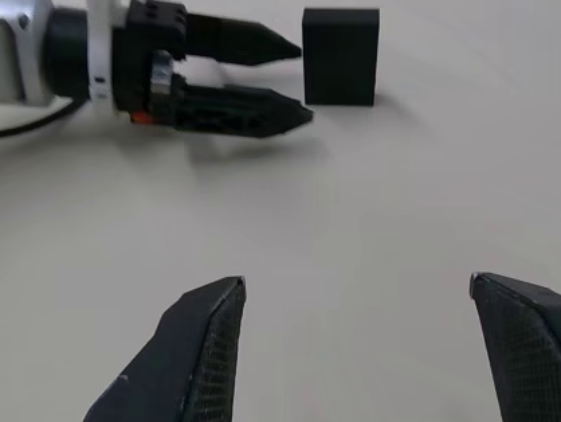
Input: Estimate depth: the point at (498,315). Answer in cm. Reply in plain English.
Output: Seen from the camera, the point at (498,315) lies at a depth of 9 centimetres.
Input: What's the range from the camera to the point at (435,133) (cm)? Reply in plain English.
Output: Measured from the camera, the point at (435,133) is 31 centimetres away.
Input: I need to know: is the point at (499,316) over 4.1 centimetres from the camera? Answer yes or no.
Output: yes
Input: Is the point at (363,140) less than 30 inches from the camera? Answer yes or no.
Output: yes
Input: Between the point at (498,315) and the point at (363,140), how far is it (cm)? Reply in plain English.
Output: Taking depth into account, the point at (363,140) and the point at (498,315) are 23 centimetres apart.
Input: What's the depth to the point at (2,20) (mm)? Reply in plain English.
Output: The point at (2,20) appears at a camera distance of 277 millimetres.
